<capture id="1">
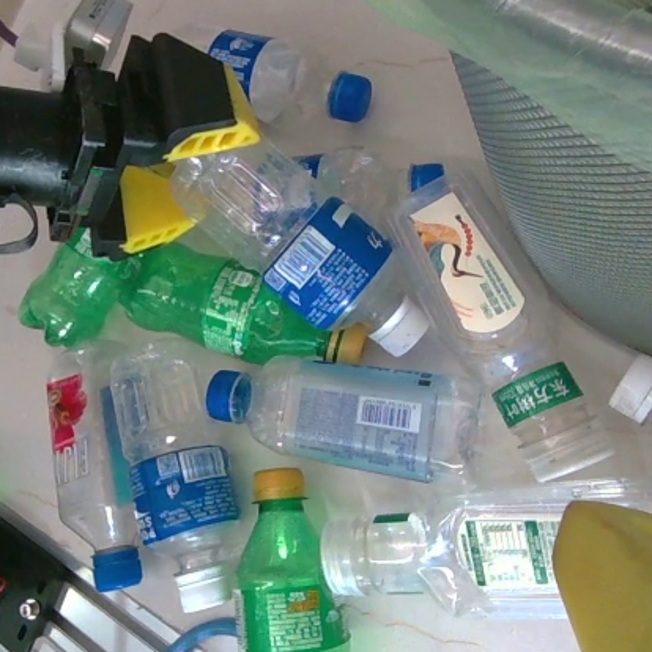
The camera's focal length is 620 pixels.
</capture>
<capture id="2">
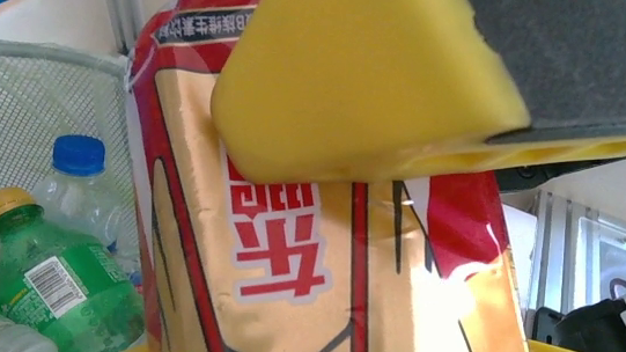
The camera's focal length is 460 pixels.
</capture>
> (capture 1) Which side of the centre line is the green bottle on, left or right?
left
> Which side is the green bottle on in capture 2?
left
